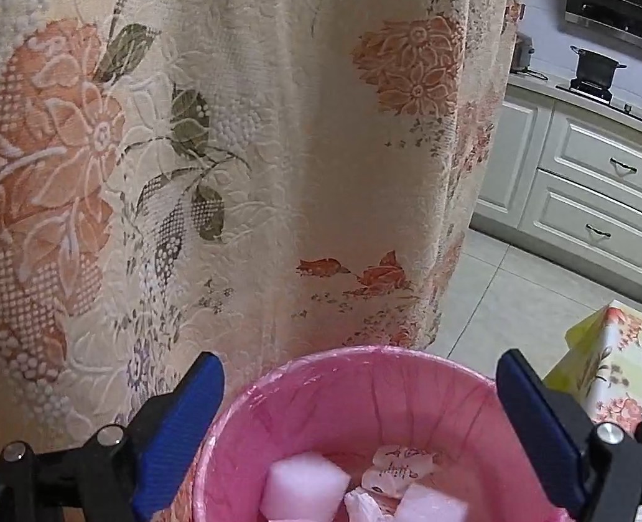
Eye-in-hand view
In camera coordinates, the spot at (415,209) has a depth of 25.9 cm.
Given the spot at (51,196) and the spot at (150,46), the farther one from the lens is the spot at (150,46).
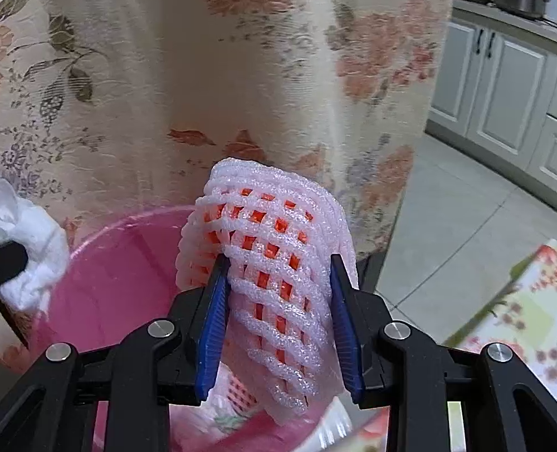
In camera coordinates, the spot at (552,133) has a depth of 112.1 cm.
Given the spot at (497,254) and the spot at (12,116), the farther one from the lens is the spot at (497,254).
